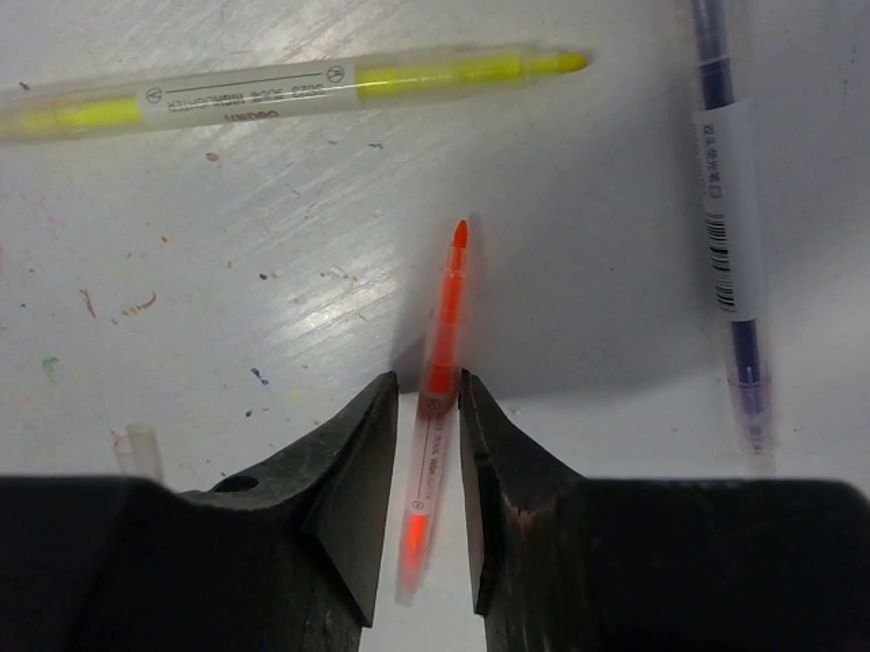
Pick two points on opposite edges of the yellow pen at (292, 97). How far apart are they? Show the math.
Physical size ~ 1.1 cm
Endpoints: (289, 64), (295, 116)
Size in pixels = sqrt((295 - 289)**2 + (116 - 64)**2) = 52 px
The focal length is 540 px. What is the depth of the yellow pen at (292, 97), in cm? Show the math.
Depth = focal length * physical size / size in pixels = 540 * 1.1 / 52 = 11.4 cm
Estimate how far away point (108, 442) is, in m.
0.18
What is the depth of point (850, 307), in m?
0.12
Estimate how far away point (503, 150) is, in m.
0.12
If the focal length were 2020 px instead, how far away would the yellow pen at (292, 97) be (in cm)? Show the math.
Depth = focal length * physical size / size in pixels = 2020 * 1.1 / 52 = 42.7 cm
